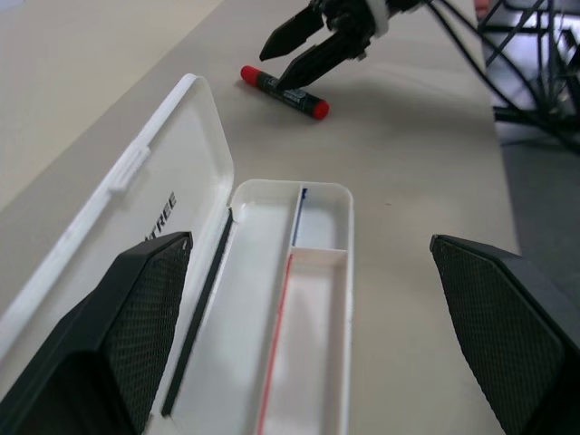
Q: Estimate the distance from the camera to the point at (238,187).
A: Approximately 26.8 centimeters.
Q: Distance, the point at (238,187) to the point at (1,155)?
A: The distance is about 26.2 centimeters.
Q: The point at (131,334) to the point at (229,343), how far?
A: Best guess: 14.2 centimeters.
